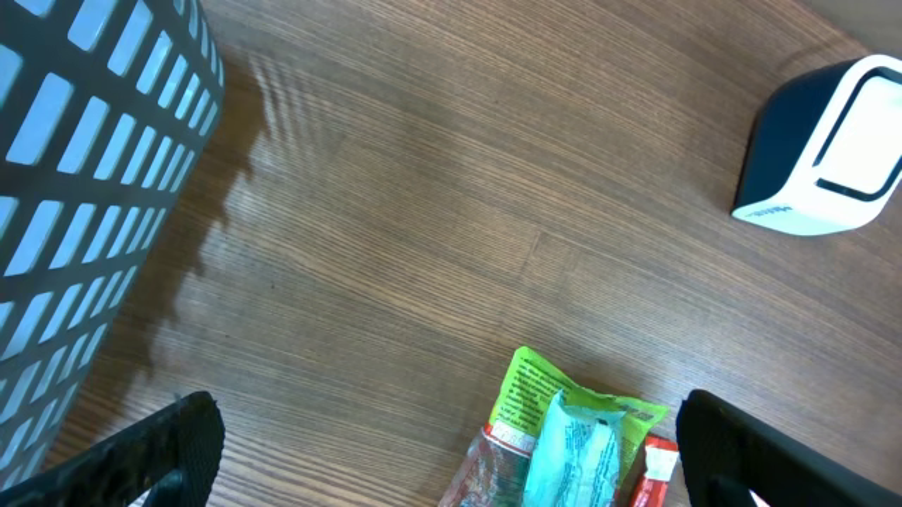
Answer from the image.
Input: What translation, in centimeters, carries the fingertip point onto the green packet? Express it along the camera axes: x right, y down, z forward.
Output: 5.9, 6.0, 23.9
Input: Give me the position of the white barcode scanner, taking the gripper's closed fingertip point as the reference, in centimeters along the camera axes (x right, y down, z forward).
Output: 26.4, -9.4, 22.8
